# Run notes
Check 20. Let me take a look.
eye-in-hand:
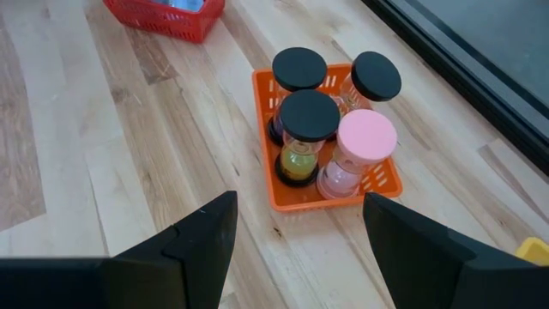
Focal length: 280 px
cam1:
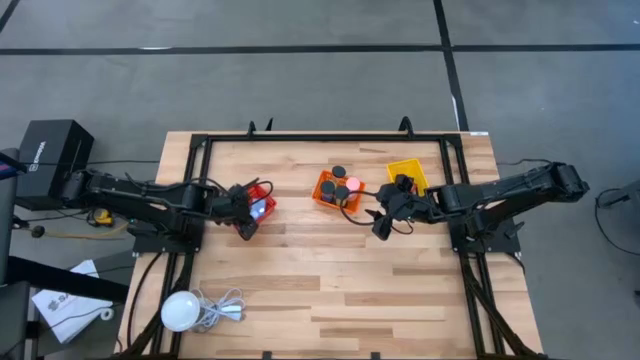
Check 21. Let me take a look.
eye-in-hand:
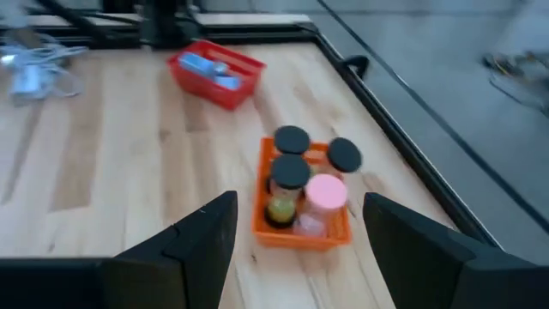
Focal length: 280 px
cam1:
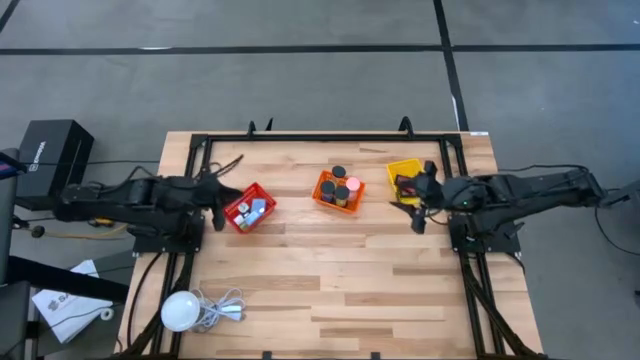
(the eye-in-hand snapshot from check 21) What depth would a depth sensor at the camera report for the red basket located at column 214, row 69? 487 mm
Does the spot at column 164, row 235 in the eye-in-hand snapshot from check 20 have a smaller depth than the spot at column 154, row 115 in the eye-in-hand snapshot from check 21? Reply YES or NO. YES
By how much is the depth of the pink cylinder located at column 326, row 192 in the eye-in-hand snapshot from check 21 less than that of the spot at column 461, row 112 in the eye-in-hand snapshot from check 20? 56 mm
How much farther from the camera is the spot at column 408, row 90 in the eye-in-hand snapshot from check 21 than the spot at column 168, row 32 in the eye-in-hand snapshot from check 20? 1914 mm
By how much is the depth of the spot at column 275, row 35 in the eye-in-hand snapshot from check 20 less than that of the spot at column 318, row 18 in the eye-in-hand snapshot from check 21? 2679 mm
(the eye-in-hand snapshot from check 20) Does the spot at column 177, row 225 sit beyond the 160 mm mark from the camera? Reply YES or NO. NO
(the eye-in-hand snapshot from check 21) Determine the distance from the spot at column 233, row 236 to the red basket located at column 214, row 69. 438 mm
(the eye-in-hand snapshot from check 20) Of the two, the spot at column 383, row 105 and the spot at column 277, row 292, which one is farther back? the spot at column 383, row 105
